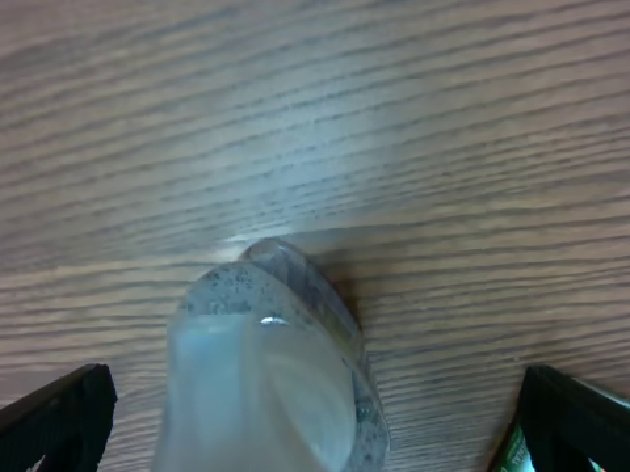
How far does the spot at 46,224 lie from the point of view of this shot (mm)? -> 228 millimeters
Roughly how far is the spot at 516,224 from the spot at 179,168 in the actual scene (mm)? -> 179 millimeters
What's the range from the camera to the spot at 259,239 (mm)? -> 225 millimeters
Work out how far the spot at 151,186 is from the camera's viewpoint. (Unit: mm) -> 225 millimeters
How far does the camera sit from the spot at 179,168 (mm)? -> 224 millimeters
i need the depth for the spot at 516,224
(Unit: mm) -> 221 millimeters
